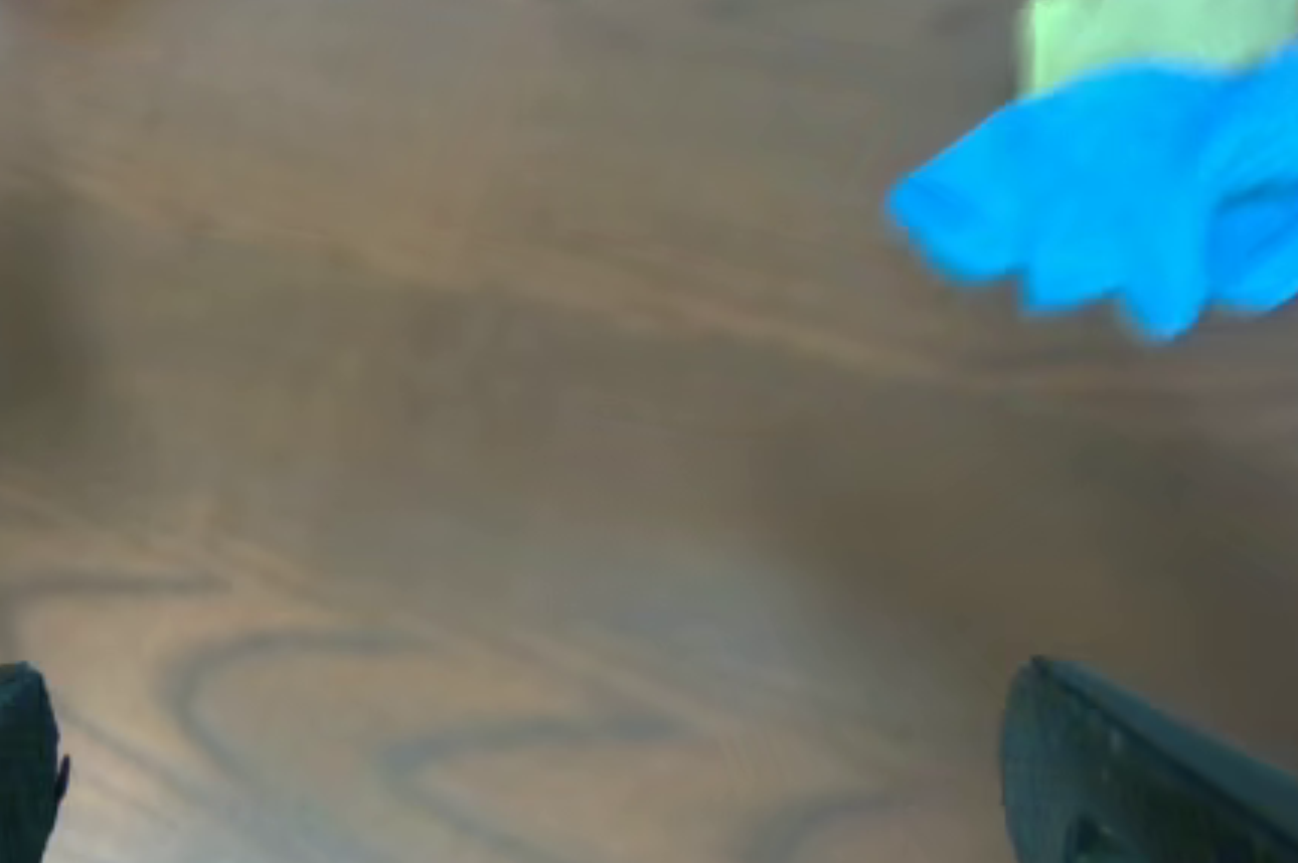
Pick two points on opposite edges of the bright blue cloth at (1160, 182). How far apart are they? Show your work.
Actual size: about 11.6 cm
Endpoints: (1127, 67), (1199, 313)
Size in pixels = sqrt((1199 - 1127)^2 + (313 - 67)^2) = 256 px
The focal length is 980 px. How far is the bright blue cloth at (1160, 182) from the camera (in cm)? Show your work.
Depth = focal length * actual size / size in pixels = 980 * 11.6 / 256 = 44.4 cm
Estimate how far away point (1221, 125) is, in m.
0.424
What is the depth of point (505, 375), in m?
0.463
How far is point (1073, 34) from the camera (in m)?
0.509
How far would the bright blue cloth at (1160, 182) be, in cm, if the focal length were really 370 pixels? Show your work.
Depth = focal length * actual size / size in pixels = 370 * 11.6 / 256 = 16.8 cm
